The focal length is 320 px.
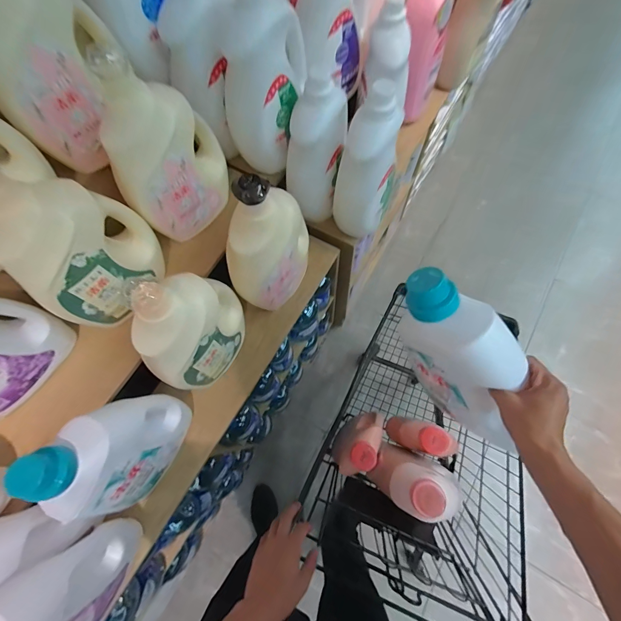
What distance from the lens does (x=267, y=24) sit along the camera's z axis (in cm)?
59.4

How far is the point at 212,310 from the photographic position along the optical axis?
0.602 metres

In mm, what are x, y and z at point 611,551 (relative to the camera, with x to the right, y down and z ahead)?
(272, 218, 293)

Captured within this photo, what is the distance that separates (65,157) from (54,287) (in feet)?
0.876

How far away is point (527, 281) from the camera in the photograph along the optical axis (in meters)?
1.627

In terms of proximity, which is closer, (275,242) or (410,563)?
(275,242)

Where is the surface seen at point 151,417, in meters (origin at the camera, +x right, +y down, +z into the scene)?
(-0.288, 0.195, 0.589)

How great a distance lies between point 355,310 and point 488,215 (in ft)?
3.418

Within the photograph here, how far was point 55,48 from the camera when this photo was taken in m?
0.492

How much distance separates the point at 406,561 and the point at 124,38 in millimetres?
1617

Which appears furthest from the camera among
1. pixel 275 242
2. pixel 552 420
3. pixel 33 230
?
pixel 275 242

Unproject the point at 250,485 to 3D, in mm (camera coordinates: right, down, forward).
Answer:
(-252, 734, 1360)

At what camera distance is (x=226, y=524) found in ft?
4.317

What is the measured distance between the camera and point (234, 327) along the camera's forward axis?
0.737m

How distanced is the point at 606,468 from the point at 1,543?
184.4cm

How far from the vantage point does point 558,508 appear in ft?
1.100

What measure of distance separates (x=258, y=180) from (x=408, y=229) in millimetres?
1376

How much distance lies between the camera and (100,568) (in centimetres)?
55.6

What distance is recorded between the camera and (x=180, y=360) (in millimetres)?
578

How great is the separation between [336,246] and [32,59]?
0.690 meters

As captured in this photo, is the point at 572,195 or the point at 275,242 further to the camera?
the point at 572,195

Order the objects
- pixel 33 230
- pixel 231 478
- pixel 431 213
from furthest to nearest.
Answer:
pixel 431 213, pixel 231 478, pixel 33 230

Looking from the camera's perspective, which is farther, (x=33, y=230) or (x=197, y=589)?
(x=197, y=589)
